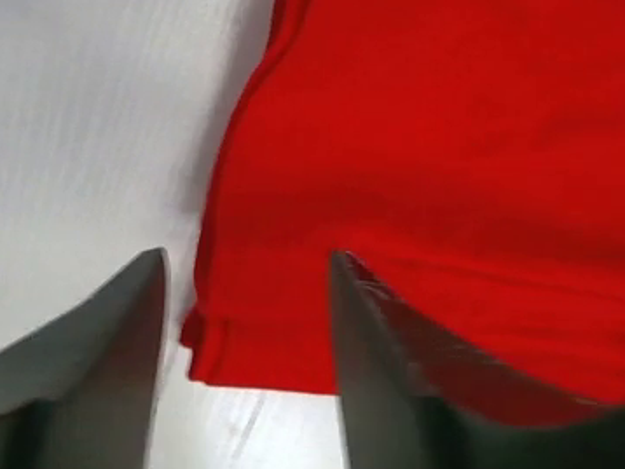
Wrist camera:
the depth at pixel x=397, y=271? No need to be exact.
around 25 cm

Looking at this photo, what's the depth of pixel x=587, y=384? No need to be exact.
around 31 cm

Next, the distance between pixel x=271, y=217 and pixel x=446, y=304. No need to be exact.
around 8 cm

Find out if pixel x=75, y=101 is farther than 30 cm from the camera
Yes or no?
no

